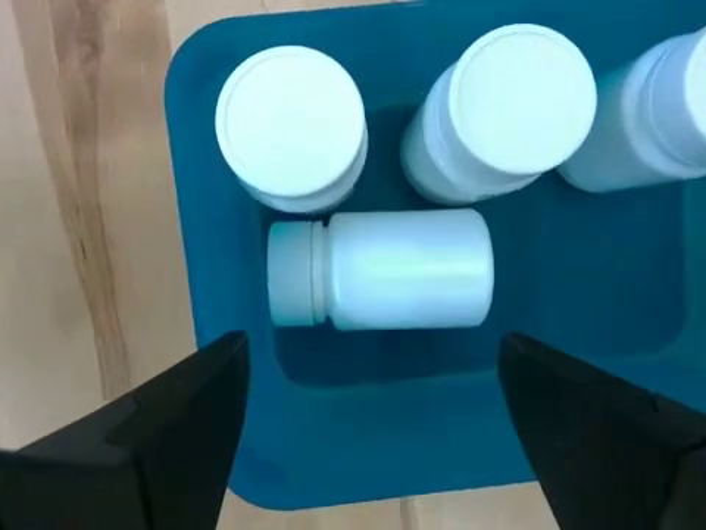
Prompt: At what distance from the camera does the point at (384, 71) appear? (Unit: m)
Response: 0.175 meters

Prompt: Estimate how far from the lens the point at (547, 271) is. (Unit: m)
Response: 0.197 meters

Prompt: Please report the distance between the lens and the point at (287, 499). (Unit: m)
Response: 0.166 meters

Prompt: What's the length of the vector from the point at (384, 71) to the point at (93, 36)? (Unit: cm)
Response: 11.4 centimeters

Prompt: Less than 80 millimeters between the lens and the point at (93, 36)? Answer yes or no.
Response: no

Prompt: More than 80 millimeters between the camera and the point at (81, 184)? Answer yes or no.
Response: yes

